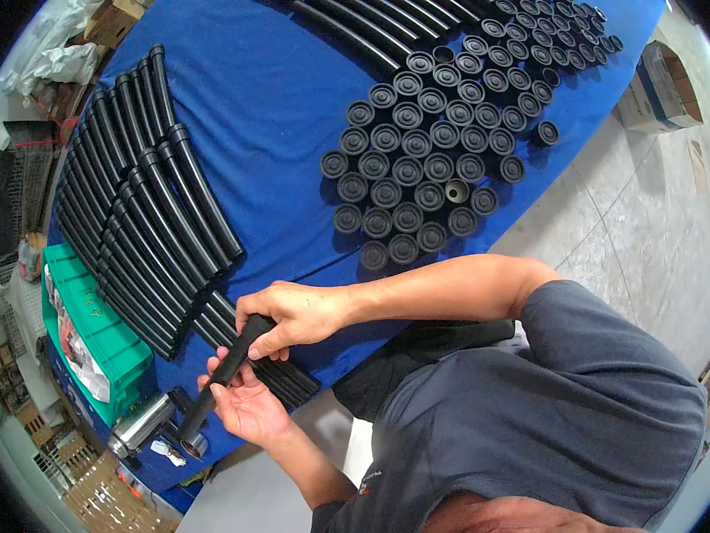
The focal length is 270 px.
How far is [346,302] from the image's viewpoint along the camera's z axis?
0.934 feet

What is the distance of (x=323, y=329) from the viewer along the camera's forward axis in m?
0.279

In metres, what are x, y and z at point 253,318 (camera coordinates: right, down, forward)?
(-0.113, 0.057, 0.282)

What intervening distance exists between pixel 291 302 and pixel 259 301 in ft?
0.120

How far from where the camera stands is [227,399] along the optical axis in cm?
27.1

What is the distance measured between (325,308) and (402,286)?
0.284 feet

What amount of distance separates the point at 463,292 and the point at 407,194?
0.128m

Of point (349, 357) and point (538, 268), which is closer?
point (538, 268)

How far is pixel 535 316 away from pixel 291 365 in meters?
0.333

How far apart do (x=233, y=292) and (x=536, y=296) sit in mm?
403

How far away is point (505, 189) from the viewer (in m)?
0.303

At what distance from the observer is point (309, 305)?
0.276 metres

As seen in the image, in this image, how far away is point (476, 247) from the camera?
32.9 cm

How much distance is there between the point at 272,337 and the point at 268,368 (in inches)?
5.84

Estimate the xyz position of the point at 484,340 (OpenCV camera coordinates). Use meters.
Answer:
(0.218, 0.125, 0.408)

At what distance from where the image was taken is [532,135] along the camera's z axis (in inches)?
10.87

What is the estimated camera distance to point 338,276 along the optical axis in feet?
1.202

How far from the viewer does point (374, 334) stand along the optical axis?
14.98 inches

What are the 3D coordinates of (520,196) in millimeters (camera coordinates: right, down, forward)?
(222, -94, 307)
